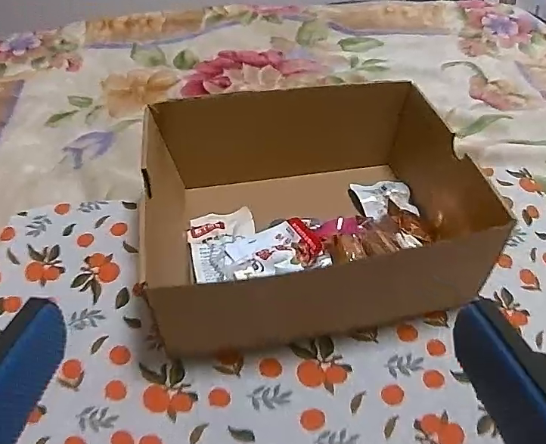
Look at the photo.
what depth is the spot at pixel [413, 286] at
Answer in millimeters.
387 millimeters

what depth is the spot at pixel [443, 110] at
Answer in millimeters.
734 millimeters

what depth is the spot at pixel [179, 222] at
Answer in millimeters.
489 millimeters

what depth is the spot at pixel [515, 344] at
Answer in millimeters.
90 millimeters

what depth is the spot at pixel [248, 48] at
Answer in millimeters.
888 millimeters

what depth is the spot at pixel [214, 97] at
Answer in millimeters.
481 millimeters

